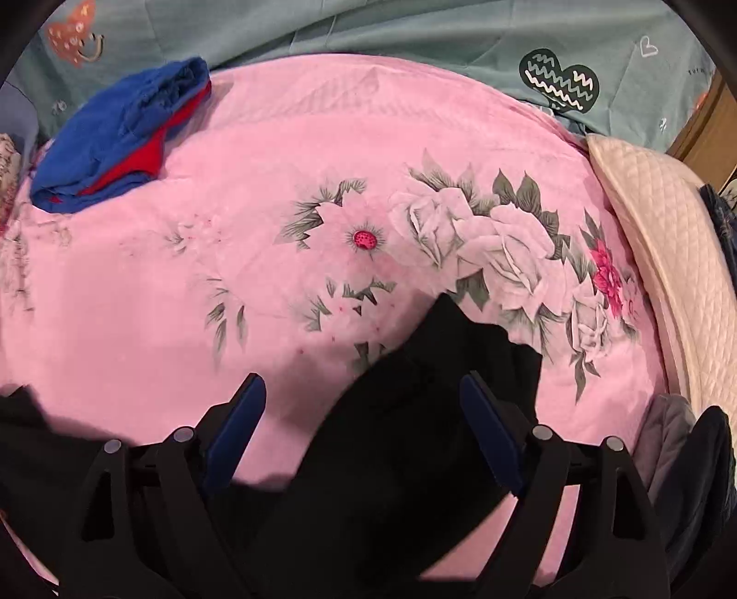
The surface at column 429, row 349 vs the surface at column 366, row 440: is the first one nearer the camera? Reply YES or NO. NO
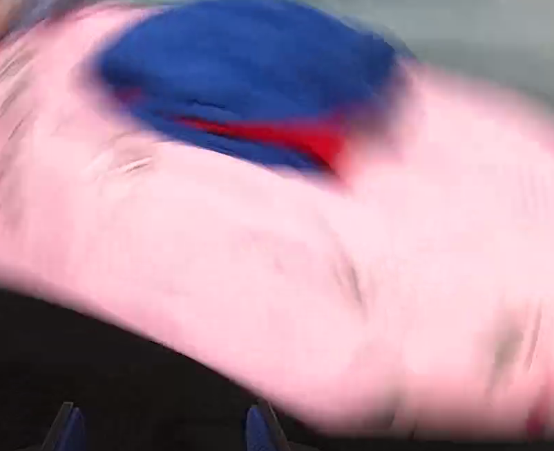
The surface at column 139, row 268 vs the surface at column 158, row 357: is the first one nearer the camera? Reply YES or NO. NO
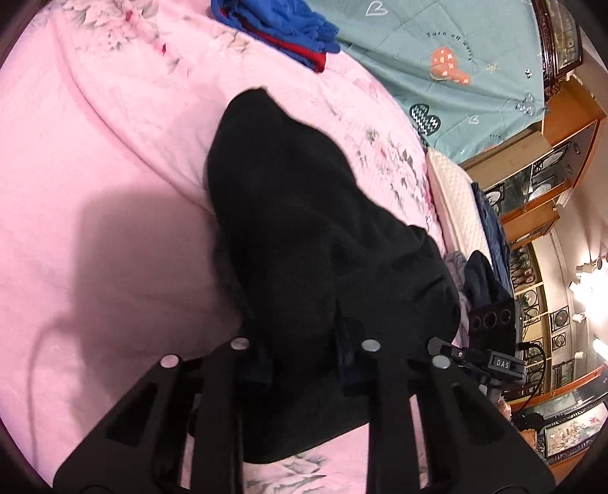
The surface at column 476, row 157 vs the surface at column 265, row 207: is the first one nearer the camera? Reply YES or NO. NO
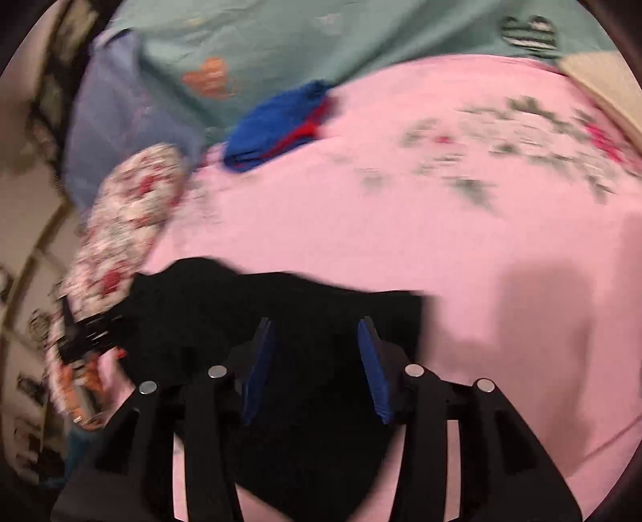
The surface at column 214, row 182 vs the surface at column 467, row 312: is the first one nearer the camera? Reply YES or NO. NO
